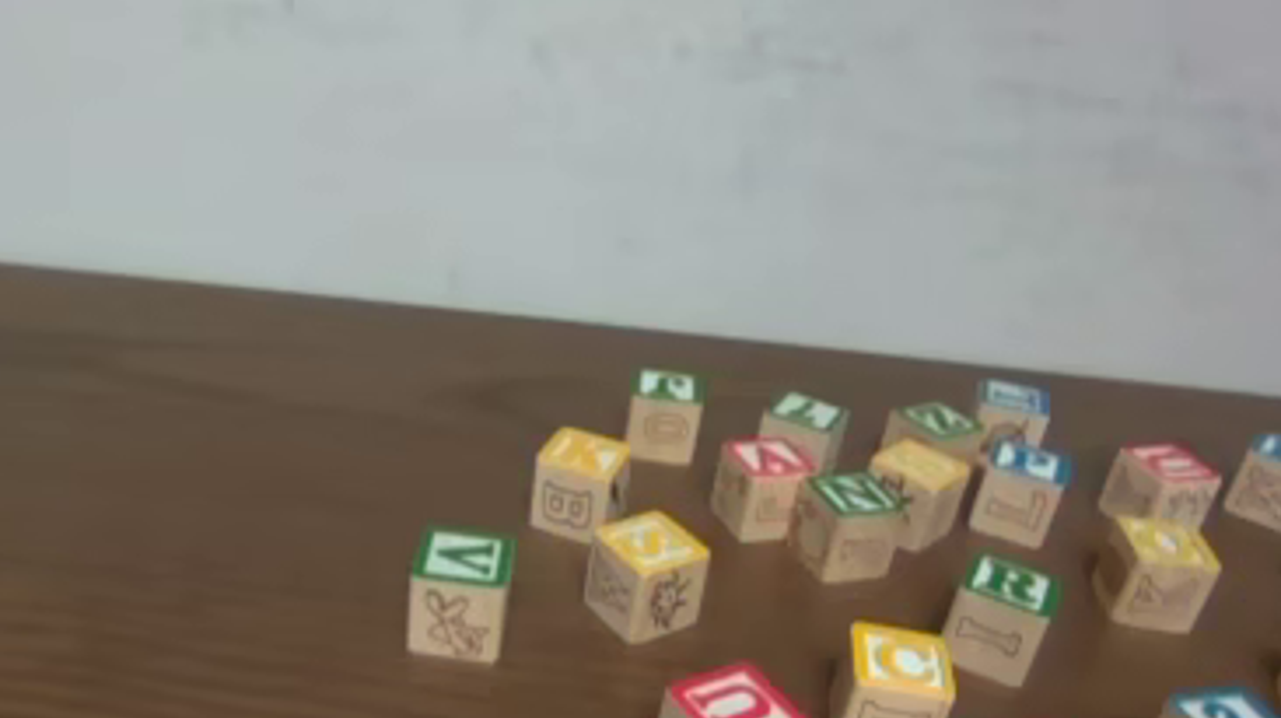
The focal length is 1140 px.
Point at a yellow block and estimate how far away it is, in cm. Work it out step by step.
Location: (904, 660)
Opposite edges: (855, 652), (955, 669)
Size in pixels = sqrt((955 - 855)^2 + (669 - 652)^2) = 101 px
True size ≈ 3.0 cm
Depth = focal length * true size / size in pixels = 1140 * 3.0 / 101 = 33.9 cm
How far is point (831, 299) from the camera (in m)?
0.604
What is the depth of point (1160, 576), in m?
0.407
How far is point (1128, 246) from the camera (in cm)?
58.2
